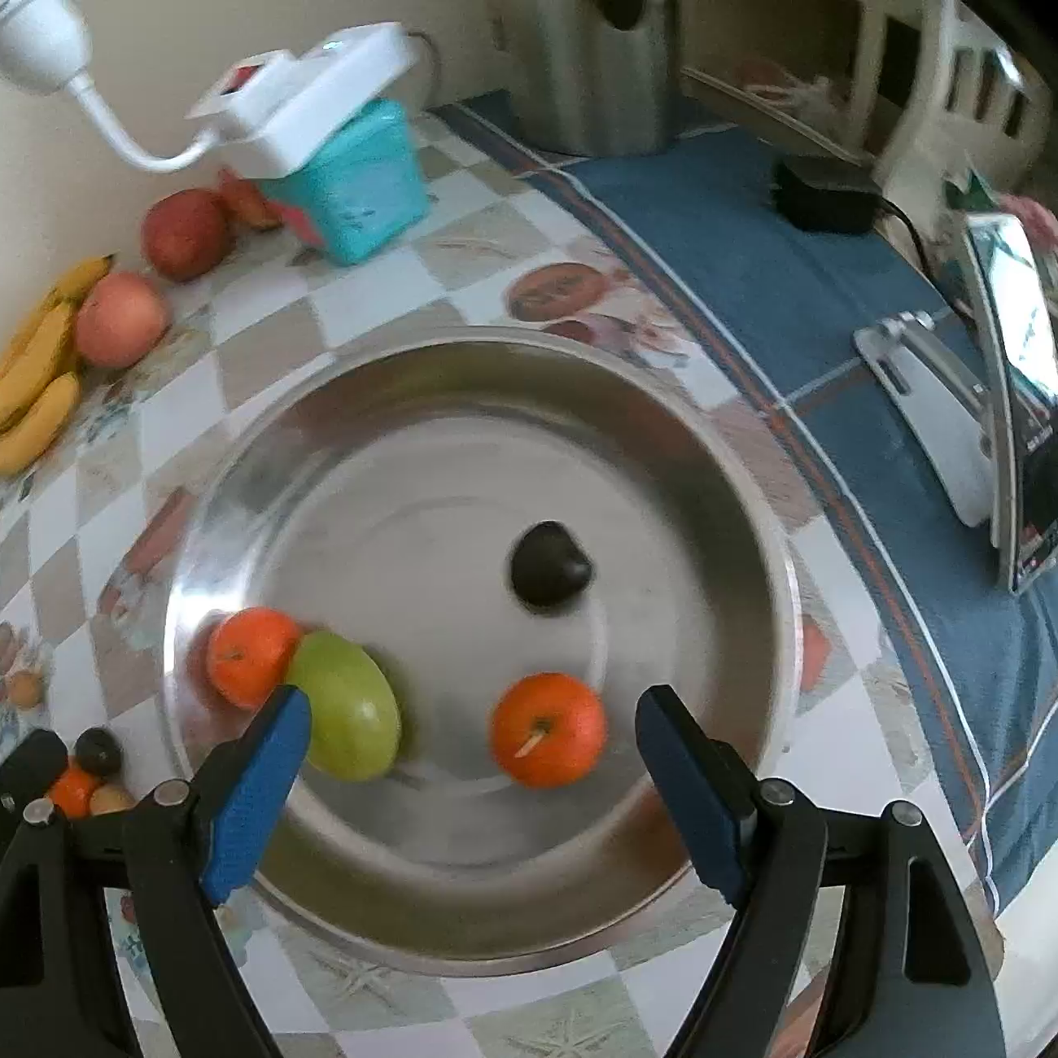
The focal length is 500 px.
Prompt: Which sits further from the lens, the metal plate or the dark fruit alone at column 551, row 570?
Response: the metal plate

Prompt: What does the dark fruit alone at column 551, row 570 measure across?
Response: approximately 2.6 centimeters

